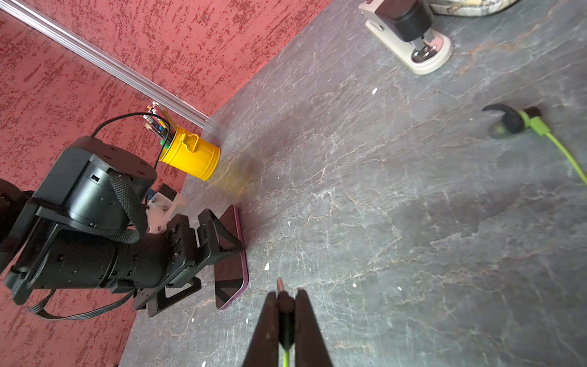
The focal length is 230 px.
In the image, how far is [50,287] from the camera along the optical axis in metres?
0.183

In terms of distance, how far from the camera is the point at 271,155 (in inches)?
15.36

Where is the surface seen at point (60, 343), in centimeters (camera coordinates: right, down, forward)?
(-55.2, 35.2, 52.4)

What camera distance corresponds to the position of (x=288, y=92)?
43.6cm

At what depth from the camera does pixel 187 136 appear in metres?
0.519

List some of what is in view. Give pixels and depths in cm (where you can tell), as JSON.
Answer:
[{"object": "plug", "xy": [285, 309], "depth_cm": 8.5}, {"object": "earphone cable", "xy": [576, 168]}]

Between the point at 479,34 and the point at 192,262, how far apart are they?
0.343 m

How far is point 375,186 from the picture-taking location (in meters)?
0.225

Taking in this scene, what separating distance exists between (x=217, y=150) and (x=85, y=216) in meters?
0.411

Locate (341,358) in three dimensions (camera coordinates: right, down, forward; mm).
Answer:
(38, 131, 191)

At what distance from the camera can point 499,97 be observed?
177 mm

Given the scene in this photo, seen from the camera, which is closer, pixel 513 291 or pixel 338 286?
pixel 513 291

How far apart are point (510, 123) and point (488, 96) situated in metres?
0.037

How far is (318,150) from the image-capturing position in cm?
30.7

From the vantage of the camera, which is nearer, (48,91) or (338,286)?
(338,286)

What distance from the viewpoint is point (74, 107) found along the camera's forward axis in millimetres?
598

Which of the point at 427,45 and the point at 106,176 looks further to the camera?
the point at 427,45

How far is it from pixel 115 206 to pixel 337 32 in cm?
39.3
